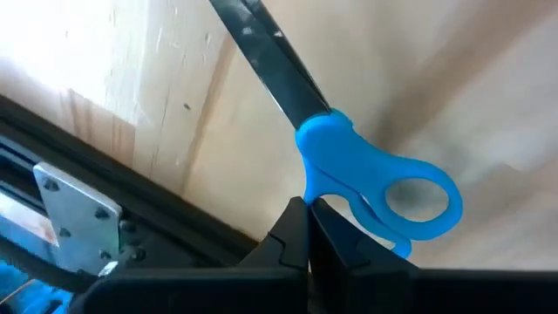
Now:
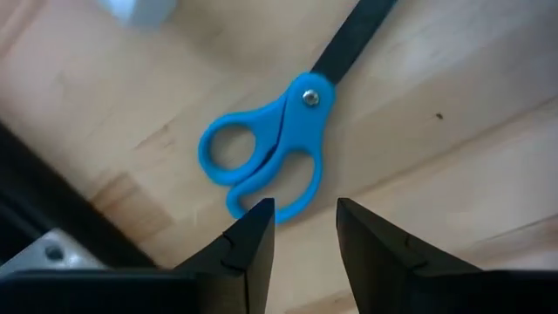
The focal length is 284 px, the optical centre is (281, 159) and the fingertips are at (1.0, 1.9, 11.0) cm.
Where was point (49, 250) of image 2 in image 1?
[45, 183]
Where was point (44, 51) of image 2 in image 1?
out of view
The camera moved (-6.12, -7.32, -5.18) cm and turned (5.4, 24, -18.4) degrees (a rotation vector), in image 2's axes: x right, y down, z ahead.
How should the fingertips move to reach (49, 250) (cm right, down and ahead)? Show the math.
In image 1: (45, 183)
Lens distortion: small
With the camera's turn undone = (45, 183) rotated by (-5.4, -24, 18.4) degrees = (-288, 77)
Shift in x = -288 − 49 = -337 px
Pixels from centre = -288 − 281 = -569 px
Depth = (focal length × move right − pixels from centre × move ahead) ÷ shift = (284 × (-6.12) − (-569) × (-5.18)) ÷ (-337) = (-1738.08 − 2947.42) ÷ (-337) = -4685.5 ÷ (-337) = 13.9 cm
Right of the camera ≈ -11.5 cm
Down from the camera ≈ 4.5 cm
From the fingertips = (right, down, depth) − fingertips = (-11.5, 4.5, 13.9) − (1.0, 1.9, 11.0) = (-12.5, 2.6, 2.9) cm
If I closed now, would that point be between the fingertips? no
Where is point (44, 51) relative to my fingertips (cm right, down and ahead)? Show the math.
In image 1: out of view, so can't triangulate
Depth by eye ≈ 11.7 cm
Right of the camera = (x − centre x) × depth ÷ focal length = (44 − 281) × 11.7 ÷ 284 = -9.8 cm
Down from the camera = (y − centre y) × depth ÷ focal length = (51 − 159) × 11.7 ÷ 284 = -4.4 cm
From the fingertips = (right, down, depth) − fingertips = (-9.8, -4.4, 11.7) − (1.0, 1.9, 11.0) = (-10.8, -6.3, 0.7) cm
If I closed now, would that point be between the fingertips? no
